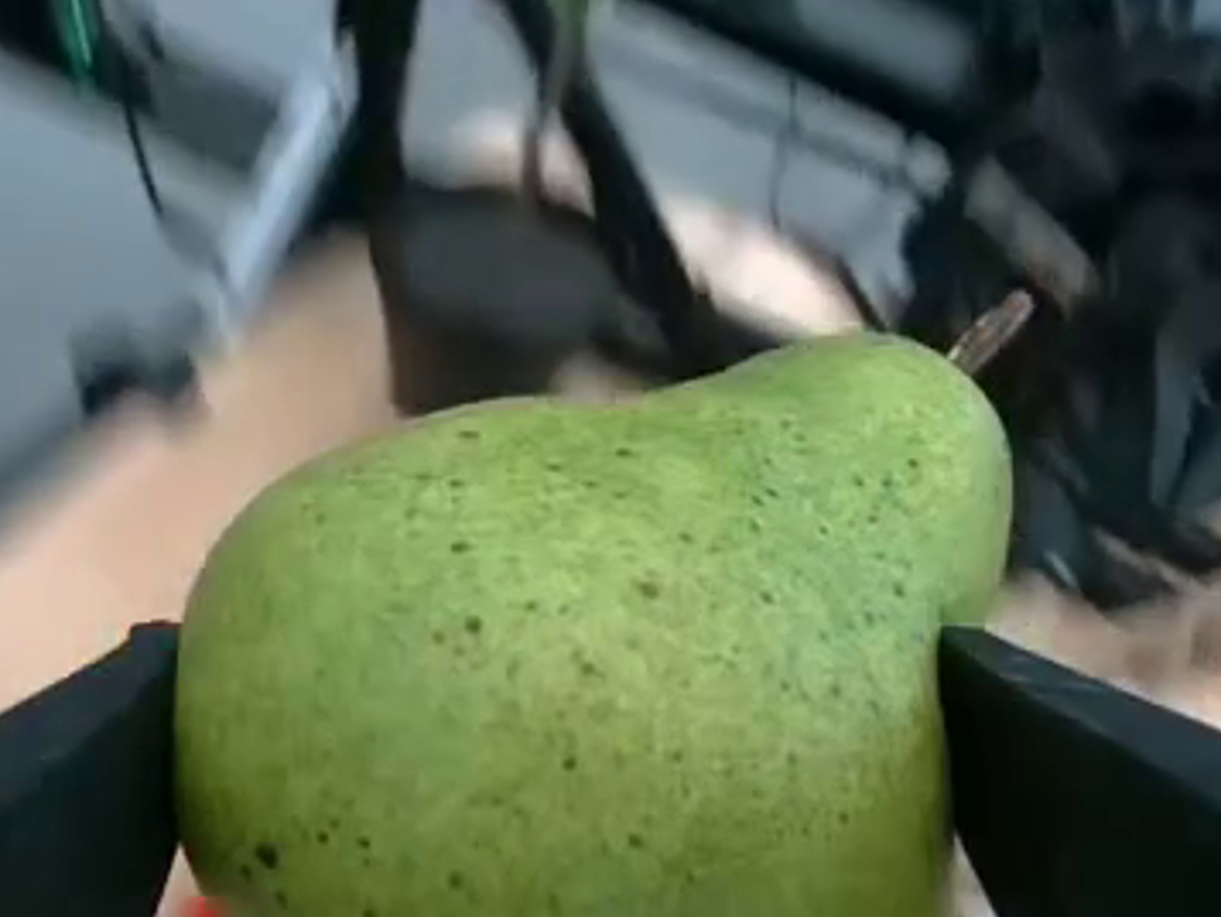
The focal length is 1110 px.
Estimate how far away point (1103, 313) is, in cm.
32.6
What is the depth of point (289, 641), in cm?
9.0
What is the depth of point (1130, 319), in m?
0.32
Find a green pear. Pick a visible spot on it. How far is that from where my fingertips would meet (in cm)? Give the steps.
Where the fingertips would meet: pixel (579, 670), depth ≈ 10.9 cm
Green pear: pixel (600, 716), depth ≈ 8.4 cm
Forward = object depth − fingertip depth = 8.4 − 10.9 = -2.5 cm
Right of the fingertips ≈ -0.1 cm
Down from the fingertips ≈ -0.1 cm
Distance = √(forward² + right² + down²) = √((-2.5)² + (-0.1)² + (-0.1)²) = 2.5 cm
